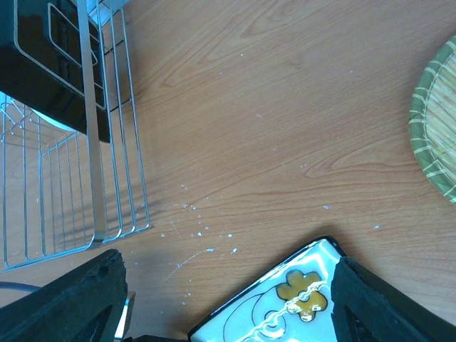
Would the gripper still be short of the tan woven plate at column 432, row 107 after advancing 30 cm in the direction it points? Nope
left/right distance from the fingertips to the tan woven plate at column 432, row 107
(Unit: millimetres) right by 163
